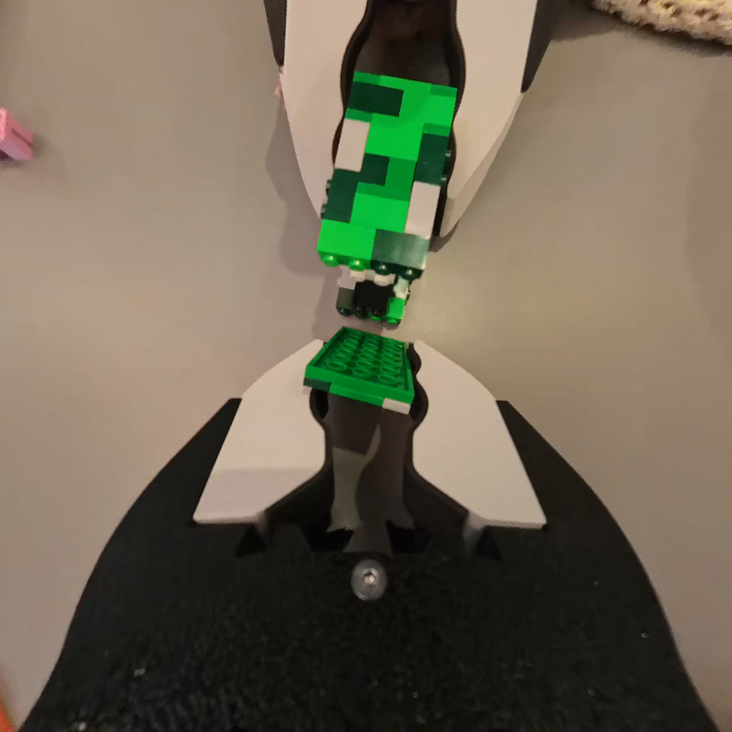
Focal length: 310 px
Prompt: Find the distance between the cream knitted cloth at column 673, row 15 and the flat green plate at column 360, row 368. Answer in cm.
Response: 25.8 centimetres.

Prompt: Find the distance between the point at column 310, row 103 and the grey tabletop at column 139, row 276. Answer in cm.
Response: 11.3 centimetres.

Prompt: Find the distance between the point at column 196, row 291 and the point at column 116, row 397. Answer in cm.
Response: 6.3 centimetres.

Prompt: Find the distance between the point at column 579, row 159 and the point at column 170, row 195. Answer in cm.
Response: 21.4 centimetres.

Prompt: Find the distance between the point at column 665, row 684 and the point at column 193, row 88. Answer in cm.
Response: 26.5 centimetres.

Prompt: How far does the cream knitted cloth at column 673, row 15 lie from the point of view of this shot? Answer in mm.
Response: 163 millimetres.

